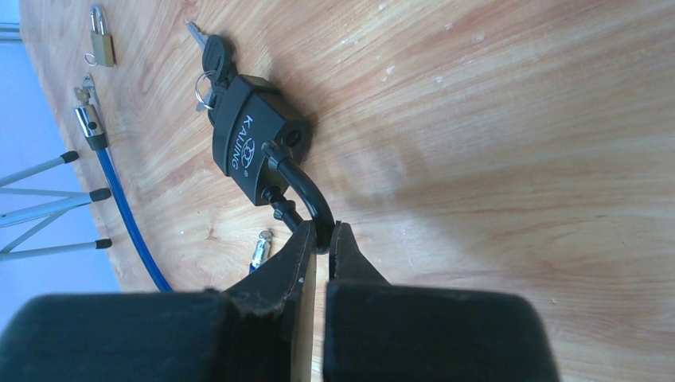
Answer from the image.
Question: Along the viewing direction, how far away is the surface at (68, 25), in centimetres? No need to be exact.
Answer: 45 cm.

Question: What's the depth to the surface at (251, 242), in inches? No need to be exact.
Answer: 10 in.

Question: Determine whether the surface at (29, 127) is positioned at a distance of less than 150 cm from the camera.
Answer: Yes.

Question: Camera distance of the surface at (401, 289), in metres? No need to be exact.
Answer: 0.03 m.

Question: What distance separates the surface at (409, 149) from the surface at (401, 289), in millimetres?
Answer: 116 mm.

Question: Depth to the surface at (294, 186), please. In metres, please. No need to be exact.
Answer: 0.15 m.

